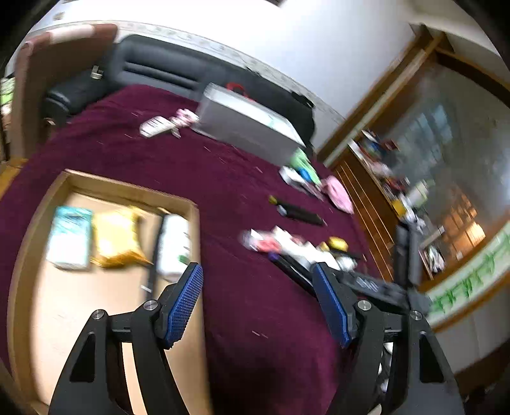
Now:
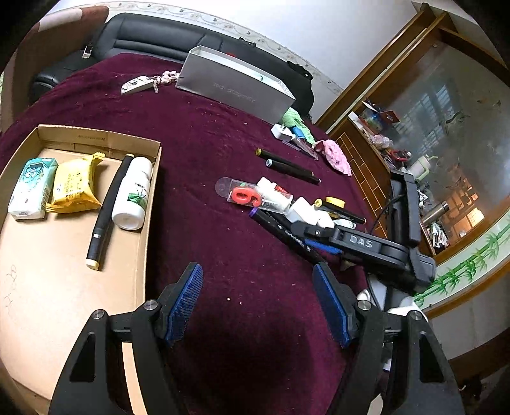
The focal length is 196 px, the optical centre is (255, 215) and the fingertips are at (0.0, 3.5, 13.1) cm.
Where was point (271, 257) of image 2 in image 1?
[288, 296]
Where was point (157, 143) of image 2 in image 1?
[192, 204]
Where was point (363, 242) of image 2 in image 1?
[369, 285]
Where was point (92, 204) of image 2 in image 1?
[138, 259]
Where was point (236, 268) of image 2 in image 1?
[260, 307]
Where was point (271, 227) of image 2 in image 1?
[287, 269]
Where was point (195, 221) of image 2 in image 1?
[225, 270]
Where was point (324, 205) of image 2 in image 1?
[329, 248]
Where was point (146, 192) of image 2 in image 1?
[190, 252]
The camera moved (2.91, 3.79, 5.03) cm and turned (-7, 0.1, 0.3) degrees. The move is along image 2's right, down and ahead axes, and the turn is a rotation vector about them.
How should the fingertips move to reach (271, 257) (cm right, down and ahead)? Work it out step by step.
In image 1: (288, 296)
Lens distortion: too large to triangulate
Depth by eye: about 25.3 cm
Right of the camera = (x - centre x) * depth / focal length = (271 - 255) * 25.3 / 196 = 2.1 cm
Down from the camera = (y - centre y) * depth / focal length = (257 - 215) * 25.3 / 196 = 5.4 cm
From the fingertips = (right, down, depth) - fingertips = (2.1, 5.4, 25.3) - (0.0, 3.5, 13.1) = (2.1, 1.9, 12.2) cm
Would the fingertips close on that exact spot? no
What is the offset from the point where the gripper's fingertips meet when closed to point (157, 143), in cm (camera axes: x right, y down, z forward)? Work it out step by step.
In image 1: (192, 204)
Lens distortion: too large to triangulate
Depth by eye: about 19.9 cm
Right of the camera: about -11.6 cm
Down from the camera: about -8.6 cm
From the fingertips = (right, down, depth) - fingertips = (-11.6, -8.6, 19.9) - (0.0, 3.5, 13.1) = (-11.6, -12.1, 6.8) cm
Would the fingertips close on that exact spot? no
